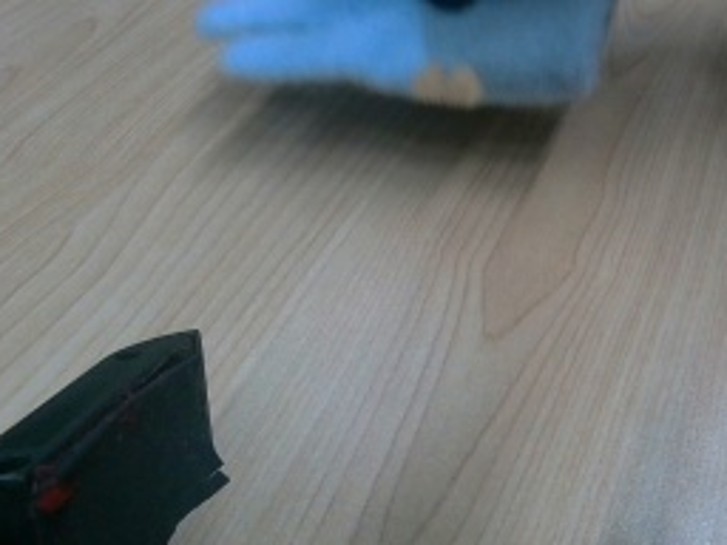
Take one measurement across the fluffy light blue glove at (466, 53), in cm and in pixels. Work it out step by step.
Physical span ≈ 11.3 cm
Edge pixels: (222, 53), (600, 53)
Apparent span = 600 - 222 = 378 px
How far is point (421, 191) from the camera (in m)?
0.185
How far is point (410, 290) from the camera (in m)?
0.161
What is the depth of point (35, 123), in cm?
21.6
